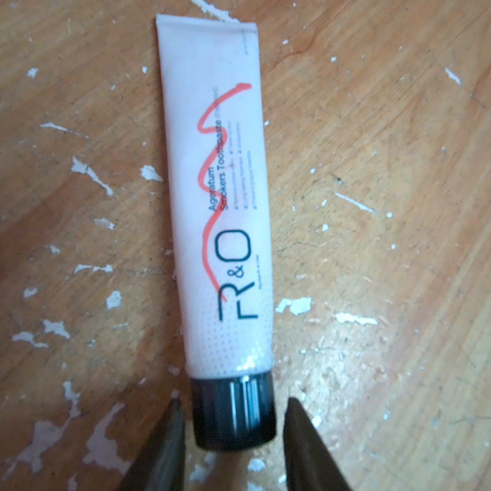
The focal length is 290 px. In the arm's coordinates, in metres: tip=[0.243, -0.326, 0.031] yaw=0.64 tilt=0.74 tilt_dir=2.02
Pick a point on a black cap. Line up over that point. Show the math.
Black cap: at (234, 410)
Spot straight below the gripper: (230, 414)
Error right in the image ≈ 0.000 m
Error up in the image ≈ 0.002 m
Image right, in the arm's axes = (cos(yaw), sin(yaw)) = (cos(0.64), sin(0.64)) = (0.802, 0.597)
Image up, in the arm's axes = (-sin(yaw), cos(yaw)) = (-0.597, 0.802)
Move = error right × image right + error up × image up = 0.000 × (0.802, 0.597) + 0.002 × (-0.597, 0.802) = (-0.001, 0.002) m
Target = tip + move = (0.243, -0.326) + (-0.001, 0.002) = (0.242, -0.324) m
Distance to move = √((-0.001)² + 0.002²) = 0.002 m
Lined up before moving (within 0.02 m)? 0.002 < 0.02, so yes
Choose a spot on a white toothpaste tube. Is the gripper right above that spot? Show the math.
White toothpaste tube: at (209, 52)
Spot straight below the gripper: (230, 414)
Error right in the image ≈ -0.009 m
Error up in the image ≈ 0.132 m
Image right, in the arm's axes = (cos(yaw), sin(yaw)) = (cos(0.64), sin(0.64)) = (0.802, 0.597)
Image up, in the arm's axes = (-sin(yaw), cos(yaw)) = (-0.597, 0.802)
Move = error right × image right + error up × image up = -0.009 × (0.802, 0.597) + 0.132 × (-0.597, 0.802) = (-0.086, 0.100) m
Target = tip + move = (0.243, -0.326) + (-0.086, 0.100) = (0.157, -0.226) m
Distance to move = √((-0.086)² + 0.100²) = 0.132 m
Lined up (within 0.02 m)? 0.132 ≥ 0.02, so no
